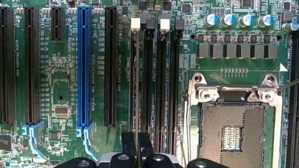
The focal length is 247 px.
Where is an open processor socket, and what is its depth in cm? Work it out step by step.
Pixel: (235, 133)
Opposite edges: (182, 127), (280, 129)
Span in the image = √((280 − 182)² + (129 − 127)²) = 98 px
Real span ≈ 7.7 cm
Distance from the camera = focal length × real span / span in the image = 247 × 7.7 / 98 = 19.4 cm
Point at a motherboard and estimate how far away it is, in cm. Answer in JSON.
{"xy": [62, 87], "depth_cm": 19.6}
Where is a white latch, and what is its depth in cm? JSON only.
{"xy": [135, 23], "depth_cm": 17.3}
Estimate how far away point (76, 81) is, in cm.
19.5
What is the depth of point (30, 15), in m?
0.185
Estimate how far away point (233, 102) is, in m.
0.190
